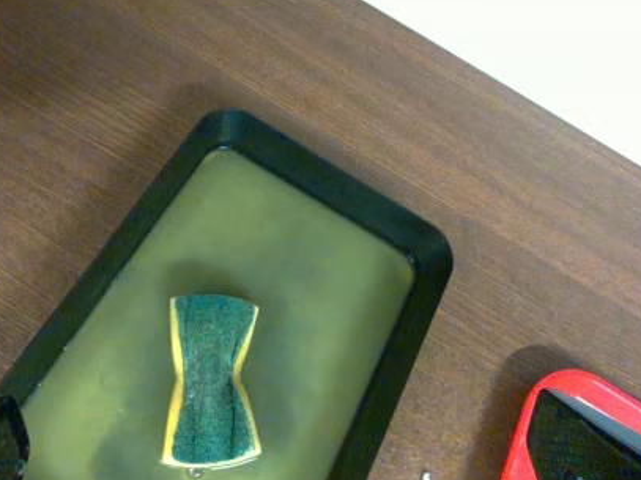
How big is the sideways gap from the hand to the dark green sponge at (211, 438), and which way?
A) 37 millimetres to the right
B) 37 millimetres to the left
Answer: B
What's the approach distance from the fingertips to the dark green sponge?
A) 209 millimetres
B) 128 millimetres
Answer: B
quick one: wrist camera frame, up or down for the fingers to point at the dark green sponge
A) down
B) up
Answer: A
